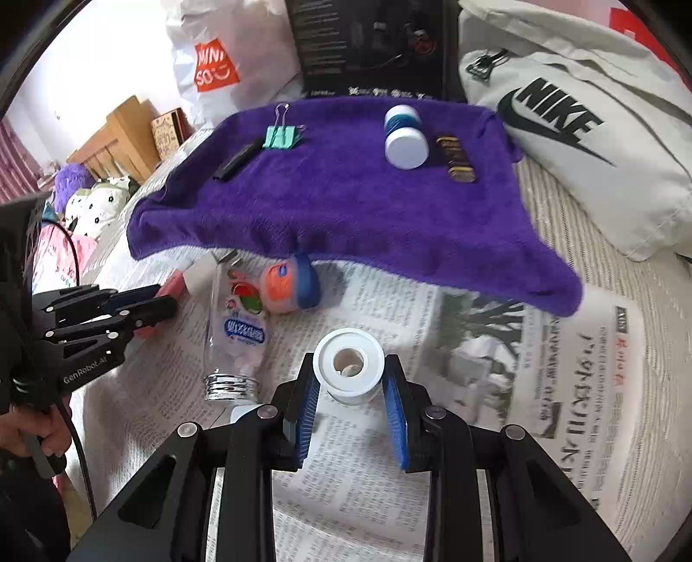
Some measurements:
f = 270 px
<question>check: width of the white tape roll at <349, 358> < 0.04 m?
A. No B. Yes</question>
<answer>B.</answer>
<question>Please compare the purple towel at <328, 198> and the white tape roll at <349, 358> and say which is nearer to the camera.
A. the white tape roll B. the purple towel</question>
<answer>A.</answer>
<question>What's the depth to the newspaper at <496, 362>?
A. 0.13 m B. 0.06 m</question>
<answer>A.</answer>
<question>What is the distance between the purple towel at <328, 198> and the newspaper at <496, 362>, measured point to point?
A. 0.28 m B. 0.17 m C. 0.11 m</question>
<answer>B.</answer>
